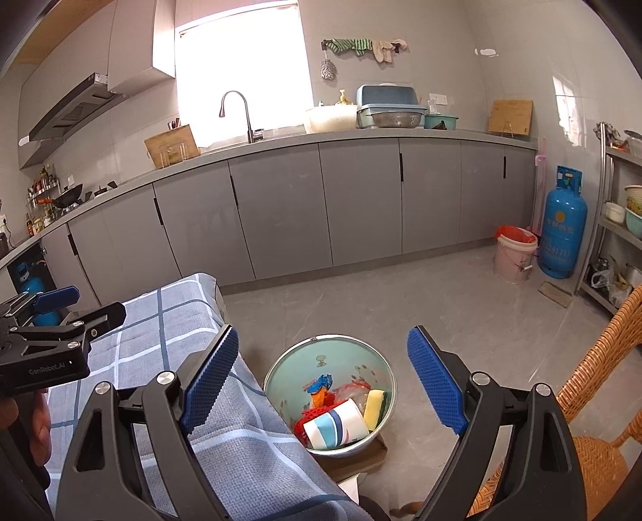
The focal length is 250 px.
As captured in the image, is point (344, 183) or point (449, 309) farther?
point (344, 183)

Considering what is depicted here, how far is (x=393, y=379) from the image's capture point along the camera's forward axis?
348 mm

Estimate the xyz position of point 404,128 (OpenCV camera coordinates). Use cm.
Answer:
(41.0, -66.8, 104.8)

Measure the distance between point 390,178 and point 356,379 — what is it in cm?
99.9

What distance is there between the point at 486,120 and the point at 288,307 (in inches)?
88.45

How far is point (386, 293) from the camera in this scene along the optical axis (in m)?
1.217

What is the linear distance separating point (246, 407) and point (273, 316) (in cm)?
92.9

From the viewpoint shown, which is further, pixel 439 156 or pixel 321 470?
pixel 439 156

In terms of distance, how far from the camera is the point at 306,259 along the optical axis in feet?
4.309

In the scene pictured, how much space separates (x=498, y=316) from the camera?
36.12 inches

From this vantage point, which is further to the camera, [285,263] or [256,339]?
[285,263]

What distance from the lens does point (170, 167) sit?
972mm

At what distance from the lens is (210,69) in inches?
46.63

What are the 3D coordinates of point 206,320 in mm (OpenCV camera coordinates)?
(-202, 101, 394)

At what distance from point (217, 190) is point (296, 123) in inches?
31.07

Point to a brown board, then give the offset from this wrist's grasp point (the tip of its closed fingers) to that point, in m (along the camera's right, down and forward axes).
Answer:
(356,460), offset (0.074, 0.389, 0.275)

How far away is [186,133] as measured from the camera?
1.263 m

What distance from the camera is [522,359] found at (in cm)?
67.9
